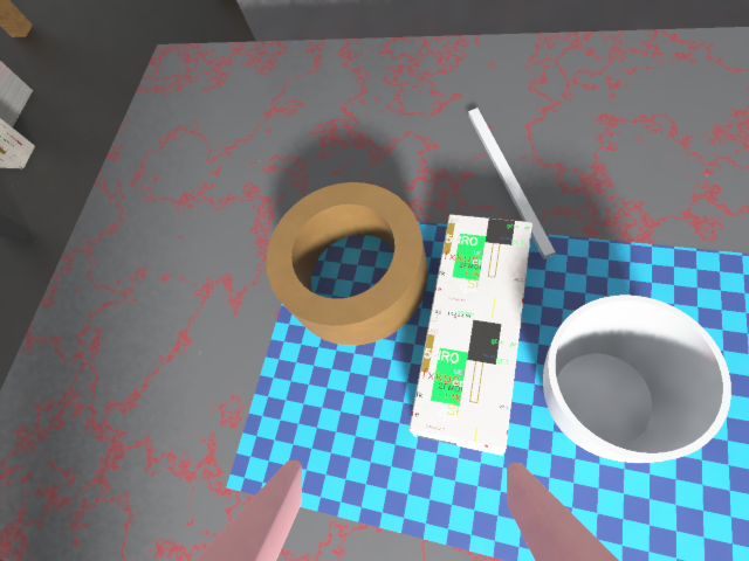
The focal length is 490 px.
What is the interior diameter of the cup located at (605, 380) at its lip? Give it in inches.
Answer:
3.1
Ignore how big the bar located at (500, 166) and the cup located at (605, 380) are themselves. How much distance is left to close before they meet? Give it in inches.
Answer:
2.8
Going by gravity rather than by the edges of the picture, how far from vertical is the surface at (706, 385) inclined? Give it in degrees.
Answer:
2
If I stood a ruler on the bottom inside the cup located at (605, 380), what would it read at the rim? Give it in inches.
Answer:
2.9
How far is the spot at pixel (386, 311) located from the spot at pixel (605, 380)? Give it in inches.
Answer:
6.0
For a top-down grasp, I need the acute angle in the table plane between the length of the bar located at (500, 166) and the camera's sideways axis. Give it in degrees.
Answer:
73
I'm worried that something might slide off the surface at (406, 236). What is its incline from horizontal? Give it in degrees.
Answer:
0
